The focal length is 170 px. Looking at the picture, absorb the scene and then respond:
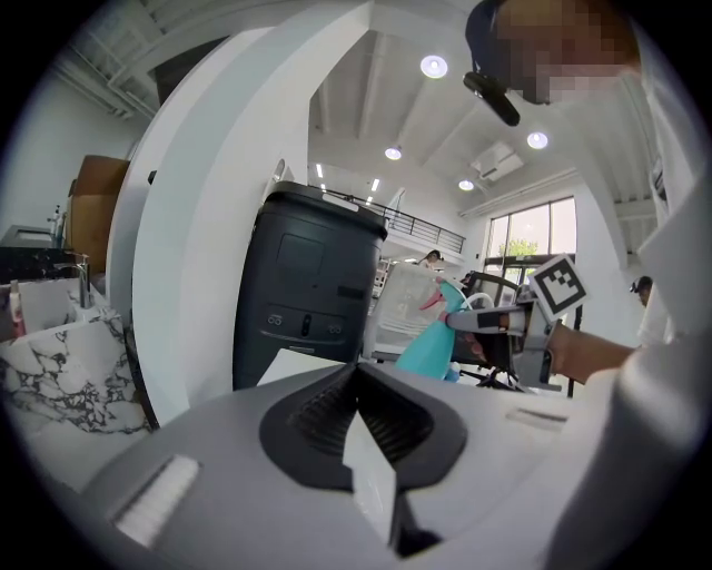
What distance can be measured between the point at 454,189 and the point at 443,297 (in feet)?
25.162

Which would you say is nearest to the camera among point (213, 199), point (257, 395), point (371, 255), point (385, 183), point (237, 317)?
point (257, 395)

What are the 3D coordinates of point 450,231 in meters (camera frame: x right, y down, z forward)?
(3.718, -2.141, 6.161)

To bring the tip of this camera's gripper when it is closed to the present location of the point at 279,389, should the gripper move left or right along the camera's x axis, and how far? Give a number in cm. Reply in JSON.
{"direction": "left", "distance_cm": 4.7}

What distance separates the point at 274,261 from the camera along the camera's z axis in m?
0.539

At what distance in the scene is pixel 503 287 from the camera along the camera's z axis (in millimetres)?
838

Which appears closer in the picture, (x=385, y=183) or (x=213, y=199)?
(x=213, y=199)

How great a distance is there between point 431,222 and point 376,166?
2936 millimetres

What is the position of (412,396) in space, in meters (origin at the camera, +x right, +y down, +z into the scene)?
(0.024, 0.051, 0.065)

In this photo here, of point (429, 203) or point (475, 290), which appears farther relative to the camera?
point (429, 203)

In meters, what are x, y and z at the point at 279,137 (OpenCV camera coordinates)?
(-0.249, -0.463, 0.401)

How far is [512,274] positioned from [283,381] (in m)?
6.438

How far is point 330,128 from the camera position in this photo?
4.468 metres

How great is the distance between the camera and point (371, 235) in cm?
66.8

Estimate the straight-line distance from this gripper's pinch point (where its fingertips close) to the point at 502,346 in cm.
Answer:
22.7

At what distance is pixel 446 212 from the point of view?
19.757ft

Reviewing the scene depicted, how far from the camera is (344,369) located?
0.099 m

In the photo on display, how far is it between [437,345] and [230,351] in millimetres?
623

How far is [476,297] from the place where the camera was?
0.437 metres

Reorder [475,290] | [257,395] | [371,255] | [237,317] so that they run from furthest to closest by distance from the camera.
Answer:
[475,290], [371,255], [237,317], [257,395]

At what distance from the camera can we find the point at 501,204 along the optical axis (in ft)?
14.891

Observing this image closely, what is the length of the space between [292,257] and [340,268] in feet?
0.600

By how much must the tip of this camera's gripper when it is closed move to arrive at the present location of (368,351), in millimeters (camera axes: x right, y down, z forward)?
(44, 289, 700)

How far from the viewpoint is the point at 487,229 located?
527.6cm

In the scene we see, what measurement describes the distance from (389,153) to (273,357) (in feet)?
19.662

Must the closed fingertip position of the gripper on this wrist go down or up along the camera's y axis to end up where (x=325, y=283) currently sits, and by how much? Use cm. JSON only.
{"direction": "up", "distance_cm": 5.4}
